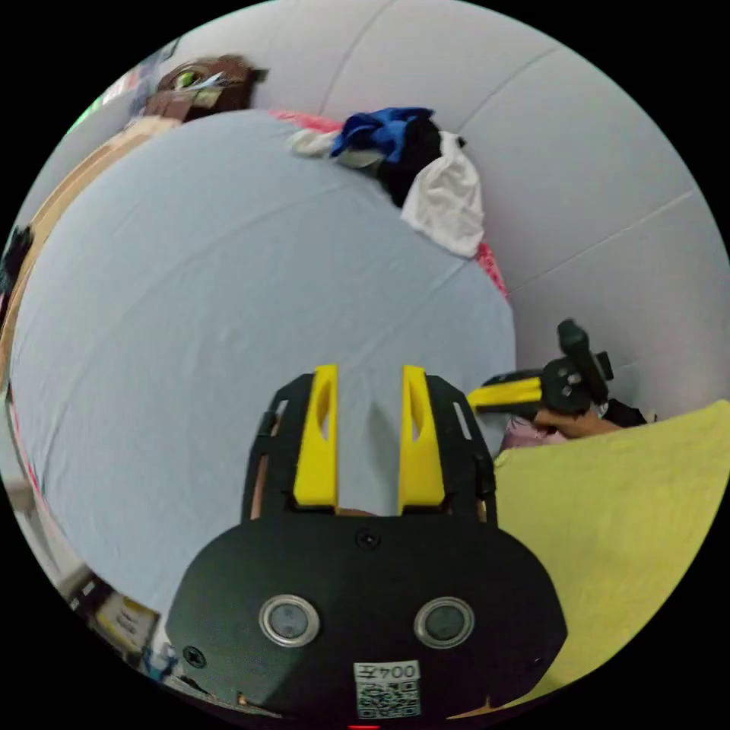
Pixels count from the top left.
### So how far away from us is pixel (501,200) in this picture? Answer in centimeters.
51.0 cm

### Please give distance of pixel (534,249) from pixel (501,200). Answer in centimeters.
21.3 cm

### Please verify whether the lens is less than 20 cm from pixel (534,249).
Nope

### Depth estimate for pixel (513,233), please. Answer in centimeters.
57.6 cm

